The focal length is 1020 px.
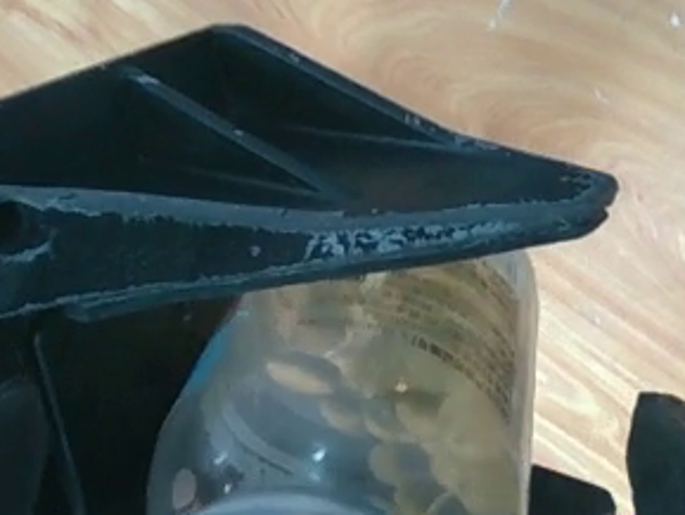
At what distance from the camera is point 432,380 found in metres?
0.128

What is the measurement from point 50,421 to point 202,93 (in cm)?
6.1

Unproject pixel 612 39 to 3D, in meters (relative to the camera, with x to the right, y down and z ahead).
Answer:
(0.103, -0.083, 0.385)

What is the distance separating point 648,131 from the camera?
1.259ft

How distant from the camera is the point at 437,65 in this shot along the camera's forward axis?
0.434 metres

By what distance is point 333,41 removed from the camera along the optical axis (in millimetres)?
464

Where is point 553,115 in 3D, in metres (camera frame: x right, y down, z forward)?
(0.085, -0.057, 0.406)

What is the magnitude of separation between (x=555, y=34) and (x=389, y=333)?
29.3 centimetres

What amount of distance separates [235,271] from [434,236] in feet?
0.089

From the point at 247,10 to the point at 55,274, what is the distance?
374mm

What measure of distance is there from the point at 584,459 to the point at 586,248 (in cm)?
9.3

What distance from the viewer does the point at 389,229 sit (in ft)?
0.448

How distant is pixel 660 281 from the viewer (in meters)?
0.394

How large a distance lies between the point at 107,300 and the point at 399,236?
4.0 cm

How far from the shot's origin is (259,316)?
0.465 ft

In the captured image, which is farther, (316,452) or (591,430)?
(591,430)

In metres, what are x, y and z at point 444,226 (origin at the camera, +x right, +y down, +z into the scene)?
(0.014, -0.004, 0.137)

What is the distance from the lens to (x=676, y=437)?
0.122m

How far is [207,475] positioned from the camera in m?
0.122
